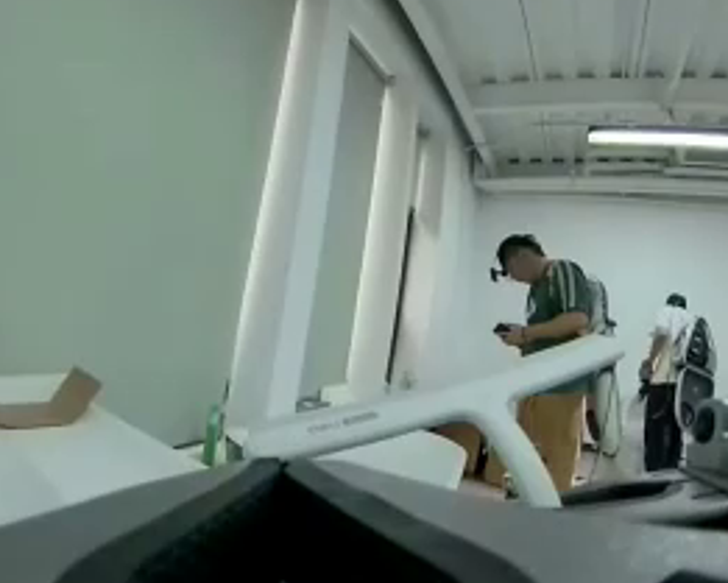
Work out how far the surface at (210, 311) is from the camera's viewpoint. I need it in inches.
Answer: 55.6 inches
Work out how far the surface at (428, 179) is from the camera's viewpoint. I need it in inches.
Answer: 112.4 inches
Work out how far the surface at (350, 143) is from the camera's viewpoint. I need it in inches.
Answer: 80.3 inches
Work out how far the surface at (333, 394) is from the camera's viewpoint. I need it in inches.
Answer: 90.9 inches
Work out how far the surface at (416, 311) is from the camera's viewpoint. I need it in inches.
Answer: 115.4 inches
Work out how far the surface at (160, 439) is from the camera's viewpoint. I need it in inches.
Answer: 50.8 inches
